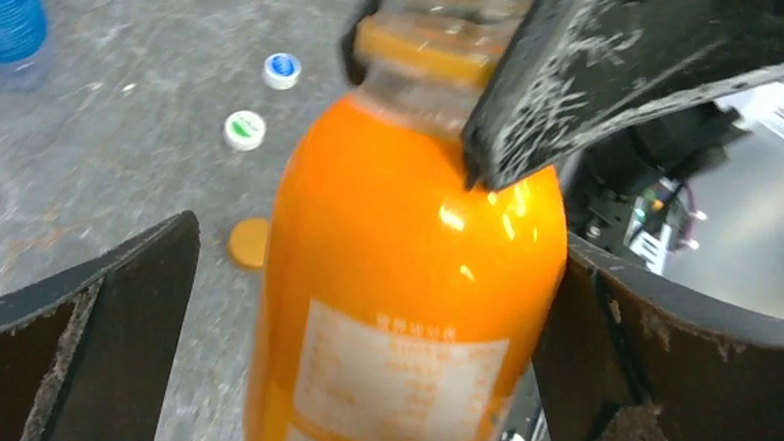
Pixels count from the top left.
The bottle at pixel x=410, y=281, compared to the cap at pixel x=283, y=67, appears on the right side in the image.
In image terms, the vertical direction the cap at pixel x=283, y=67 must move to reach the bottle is down.
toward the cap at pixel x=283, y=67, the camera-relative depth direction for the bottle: farther
